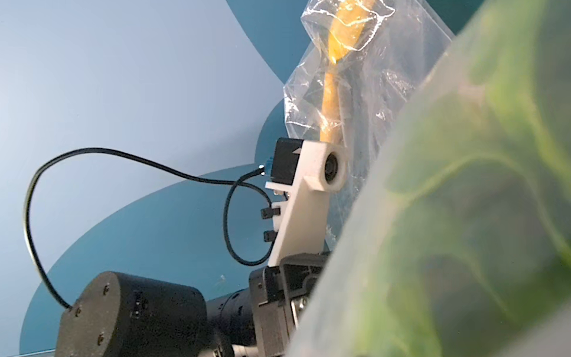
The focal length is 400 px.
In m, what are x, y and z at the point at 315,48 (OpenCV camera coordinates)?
(0.033, -0.122, 0.392)

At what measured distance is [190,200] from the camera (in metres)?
0.72

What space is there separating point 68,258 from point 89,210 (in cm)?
8.7

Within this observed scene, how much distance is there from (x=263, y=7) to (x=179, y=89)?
0.17m

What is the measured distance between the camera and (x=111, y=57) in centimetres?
58.0

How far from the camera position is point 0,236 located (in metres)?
0.67

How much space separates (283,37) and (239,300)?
1.407 ft

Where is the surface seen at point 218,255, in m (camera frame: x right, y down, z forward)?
(-0.115, 0.132, 0.798)

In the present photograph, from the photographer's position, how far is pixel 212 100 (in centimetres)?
63.5

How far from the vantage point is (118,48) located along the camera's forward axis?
576 mm

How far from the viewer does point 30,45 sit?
556 millimetres

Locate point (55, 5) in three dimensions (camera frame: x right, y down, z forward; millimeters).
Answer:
(-270, -199, 541)

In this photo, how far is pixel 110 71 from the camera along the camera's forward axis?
0.59 metres

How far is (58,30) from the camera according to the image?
55.3 centimetres

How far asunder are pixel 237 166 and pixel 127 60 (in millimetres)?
218

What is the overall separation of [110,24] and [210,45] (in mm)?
122

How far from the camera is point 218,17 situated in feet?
1.90

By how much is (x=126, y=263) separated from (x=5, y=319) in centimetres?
18.0
